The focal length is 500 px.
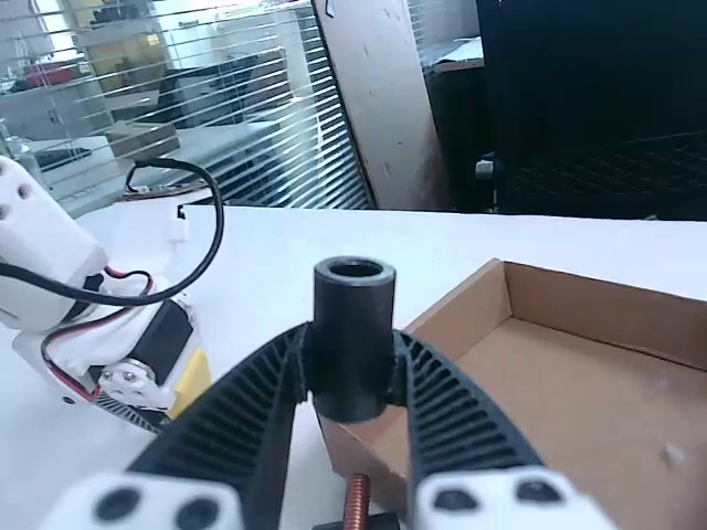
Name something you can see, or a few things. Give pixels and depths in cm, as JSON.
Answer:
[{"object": "black sleeve", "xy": [354, 320], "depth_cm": 10.9}]

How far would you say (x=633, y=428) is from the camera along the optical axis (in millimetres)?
221

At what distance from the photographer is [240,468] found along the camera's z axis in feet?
0.272

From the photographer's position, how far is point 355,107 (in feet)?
3.520

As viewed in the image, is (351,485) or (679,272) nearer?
(351,485)

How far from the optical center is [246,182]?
982mm

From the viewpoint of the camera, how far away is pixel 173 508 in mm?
70

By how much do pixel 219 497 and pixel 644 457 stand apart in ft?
0.650

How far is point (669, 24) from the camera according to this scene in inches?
23.17

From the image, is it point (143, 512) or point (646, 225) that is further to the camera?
point (646, 225)

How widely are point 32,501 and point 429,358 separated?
250mm

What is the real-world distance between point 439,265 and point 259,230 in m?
0.209

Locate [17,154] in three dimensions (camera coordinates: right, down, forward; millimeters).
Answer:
(-500, -160, 714)

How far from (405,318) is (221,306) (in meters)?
0.149

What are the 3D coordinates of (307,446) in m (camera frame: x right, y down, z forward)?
(-0.030, 0.092, 0.252)

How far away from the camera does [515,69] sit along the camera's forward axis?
70.4 centimetres

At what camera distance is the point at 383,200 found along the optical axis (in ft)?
3.851

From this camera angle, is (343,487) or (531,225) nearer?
(343,487)
